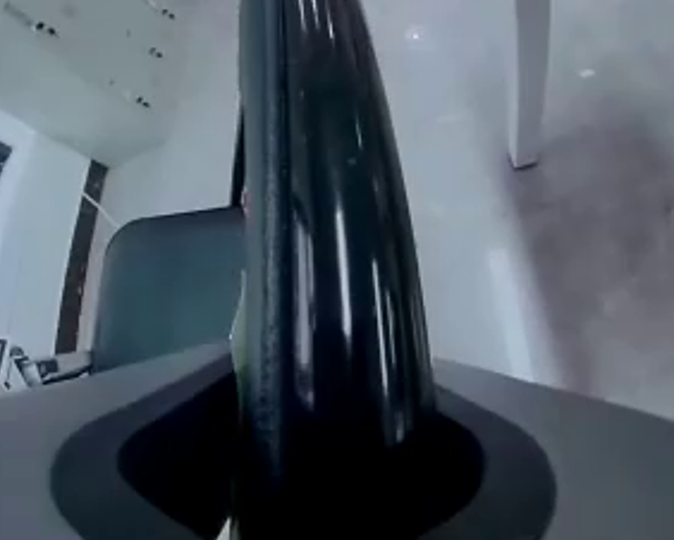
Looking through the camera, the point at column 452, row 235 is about 0.807 m away.
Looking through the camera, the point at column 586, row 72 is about 0.717 m away.
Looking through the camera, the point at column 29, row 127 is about 1.110 m away.
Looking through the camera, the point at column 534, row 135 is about 0.625 m away.
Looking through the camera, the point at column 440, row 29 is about 0.905 m away.
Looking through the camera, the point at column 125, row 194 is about 1.340 m away.
